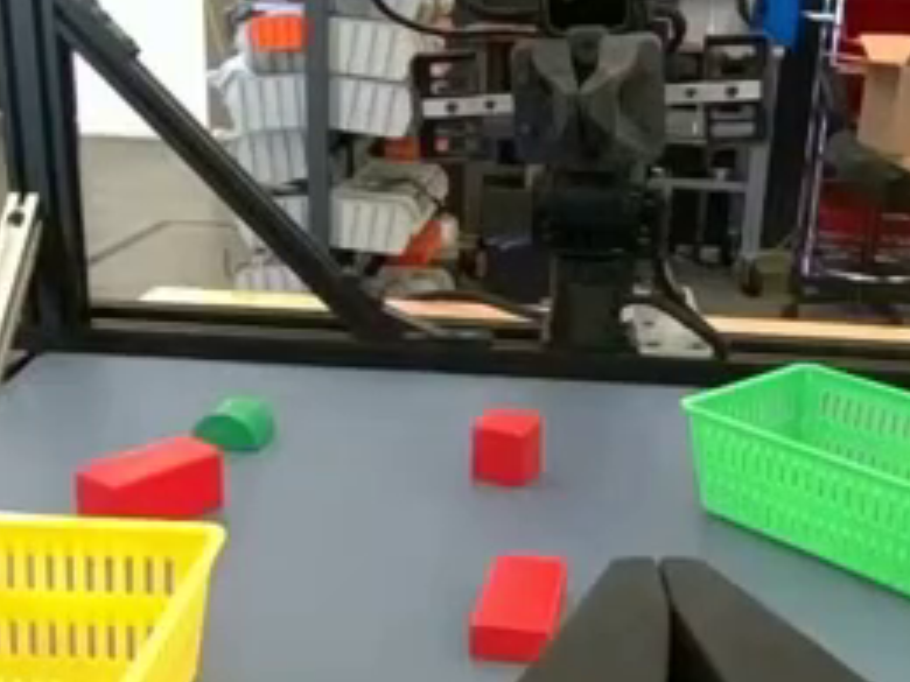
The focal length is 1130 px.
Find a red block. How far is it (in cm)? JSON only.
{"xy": [162, 484], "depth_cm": 50.3}
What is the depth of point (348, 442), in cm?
61.8
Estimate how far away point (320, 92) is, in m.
2.71
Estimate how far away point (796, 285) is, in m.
3.83
